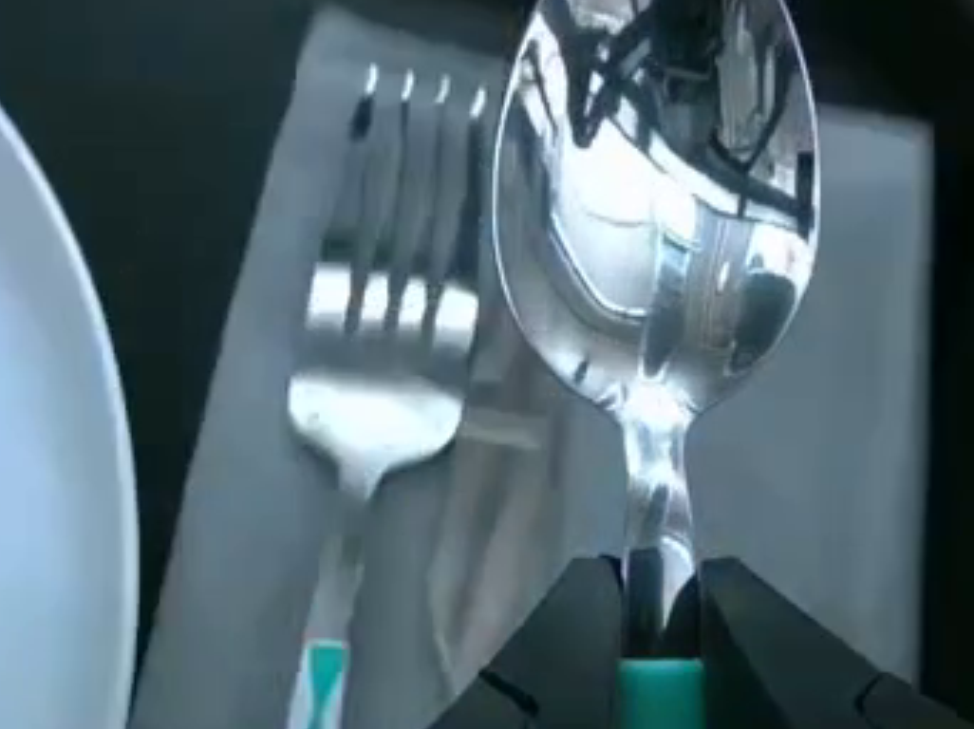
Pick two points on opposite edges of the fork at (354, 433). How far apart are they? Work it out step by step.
Physical span ≈ 2.8 cm
Edges: (290, 422), (441, 449)
Apparent span = √((441 - 290)² + (449 - 422)²) = 153 px
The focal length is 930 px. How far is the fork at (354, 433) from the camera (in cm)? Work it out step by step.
Distance from the camera = focal length · physical span / apparent span = 930 · 2.8 / 153 = 17.0 cm
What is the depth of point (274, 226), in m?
0.17
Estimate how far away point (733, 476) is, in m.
0.17
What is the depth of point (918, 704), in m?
0.07
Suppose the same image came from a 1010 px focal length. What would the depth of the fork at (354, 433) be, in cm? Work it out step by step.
Distance from the camera = focal length · physical span / apparent span = 1010 · 2.8 / 153 = 18.5 cm
